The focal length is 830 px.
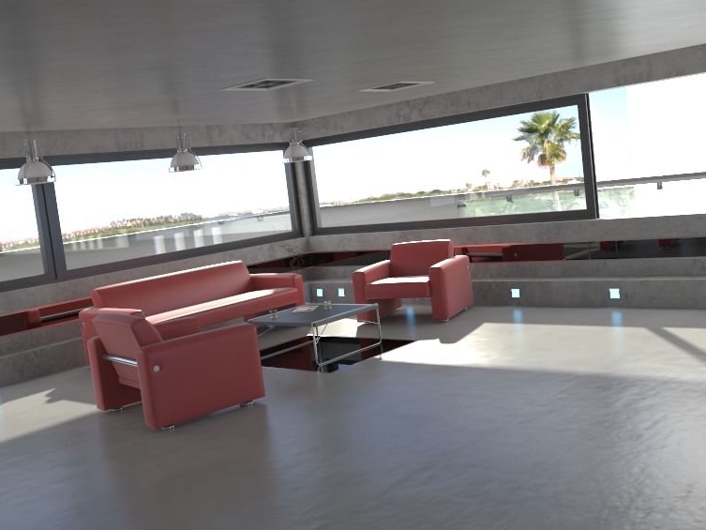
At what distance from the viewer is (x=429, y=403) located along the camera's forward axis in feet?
20.9

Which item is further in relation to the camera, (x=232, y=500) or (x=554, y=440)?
(x=554, y=440)

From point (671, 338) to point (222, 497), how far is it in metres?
4.64

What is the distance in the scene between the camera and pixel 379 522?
4.29 metres

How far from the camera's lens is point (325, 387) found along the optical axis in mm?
7242

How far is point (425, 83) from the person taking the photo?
8.41 meters

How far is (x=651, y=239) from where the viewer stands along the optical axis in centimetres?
948

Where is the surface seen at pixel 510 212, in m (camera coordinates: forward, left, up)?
(10.81, -2.04, 0.68)

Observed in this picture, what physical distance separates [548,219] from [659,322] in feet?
7.90

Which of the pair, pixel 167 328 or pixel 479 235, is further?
pixel 479 235

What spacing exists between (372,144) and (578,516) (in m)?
8.57

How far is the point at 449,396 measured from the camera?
21.4ft

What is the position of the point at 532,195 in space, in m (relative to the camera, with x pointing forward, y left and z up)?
(10.57, -2.27, 0.88)

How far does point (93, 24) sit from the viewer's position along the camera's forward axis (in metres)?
3.96

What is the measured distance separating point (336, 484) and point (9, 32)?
301 centimetres

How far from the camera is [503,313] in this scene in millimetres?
9816

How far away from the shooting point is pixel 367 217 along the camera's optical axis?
1238cm

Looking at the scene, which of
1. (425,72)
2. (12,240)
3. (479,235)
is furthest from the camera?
(479,235)

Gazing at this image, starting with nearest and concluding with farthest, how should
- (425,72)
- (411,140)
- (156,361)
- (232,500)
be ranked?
(232,500)
(156,361)
(425,72)
(411,140)

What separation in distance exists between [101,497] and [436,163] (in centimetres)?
743

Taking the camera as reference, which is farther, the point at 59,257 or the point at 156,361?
the point at 59,257

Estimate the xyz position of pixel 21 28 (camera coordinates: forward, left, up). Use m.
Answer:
(3.86, 1.55, 1.11)

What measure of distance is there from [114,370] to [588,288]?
542cm
